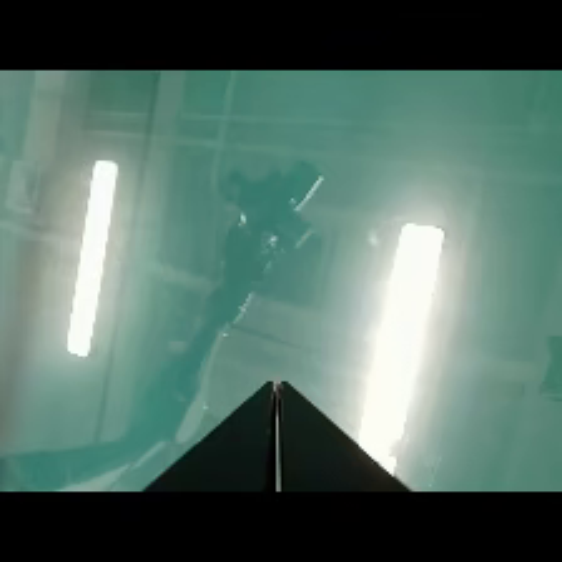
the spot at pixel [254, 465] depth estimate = 11.8 cm
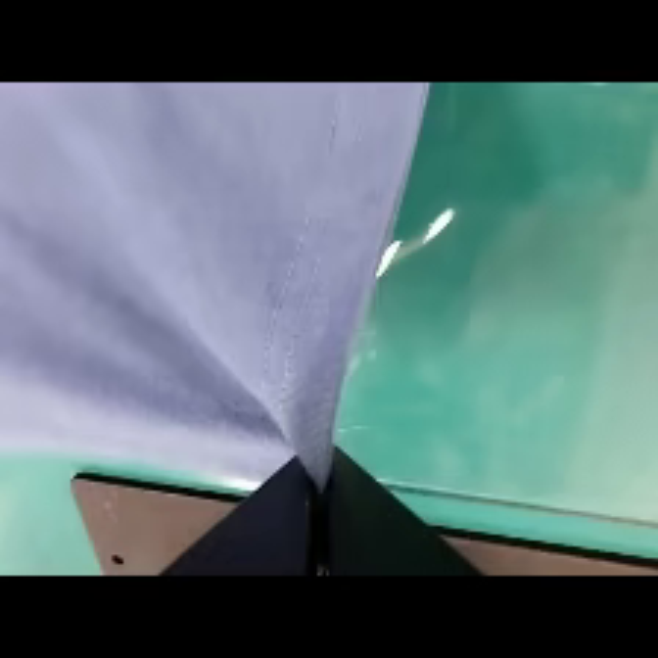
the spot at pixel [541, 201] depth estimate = 20.3 cm
